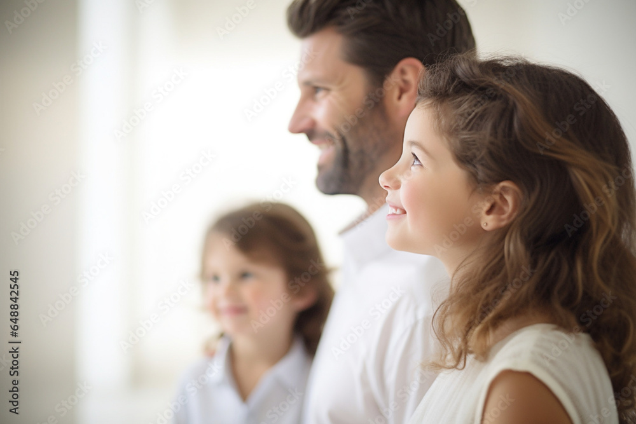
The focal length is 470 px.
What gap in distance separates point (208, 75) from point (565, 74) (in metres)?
0.92

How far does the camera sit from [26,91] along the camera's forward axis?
109cm

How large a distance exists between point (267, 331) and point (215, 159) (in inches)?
19.3

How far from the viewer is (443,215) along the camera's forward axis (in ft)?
1.75

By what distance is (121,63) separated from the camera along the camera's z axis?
1207 mm

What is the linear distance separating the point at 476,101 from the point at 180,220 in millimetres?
927

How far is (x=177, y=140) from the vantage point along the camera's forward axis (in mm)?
1252

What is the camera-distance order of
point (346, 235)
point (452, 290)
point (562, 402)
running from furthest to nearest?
point (346, 235) > point (452, 290) > point (562, 402)

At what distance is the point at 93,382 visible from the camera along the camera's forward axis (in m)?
1.19

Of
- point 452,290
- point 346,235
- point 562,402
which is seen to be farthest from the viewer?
point 346,235

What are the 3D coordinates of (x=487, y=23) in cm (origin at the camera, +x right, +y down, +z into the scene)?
(35, -38, 95)

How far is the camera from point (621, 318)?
0.54 meters

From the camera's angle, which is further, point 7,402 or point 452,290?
point 7,402

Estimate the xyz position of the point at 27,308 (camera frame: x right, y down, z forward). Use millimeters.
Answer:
(-660, 219, 1059)

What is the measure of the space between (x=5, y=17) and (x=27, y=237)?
1.63ft

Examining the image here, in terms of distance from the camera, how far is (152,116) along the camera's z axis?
1.24m

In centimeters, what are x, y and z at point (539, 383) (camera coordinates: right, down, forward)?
(20, 16, 43)

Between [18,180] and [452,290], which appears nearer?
[452,290]

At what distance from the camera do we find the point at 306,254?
106 centimetres

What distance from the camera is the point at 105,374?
121 centimetres

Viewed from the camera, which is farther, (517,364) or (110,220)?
(110,220)

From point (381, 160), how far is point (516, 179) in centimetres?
35

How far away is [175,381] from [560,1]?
1.27m
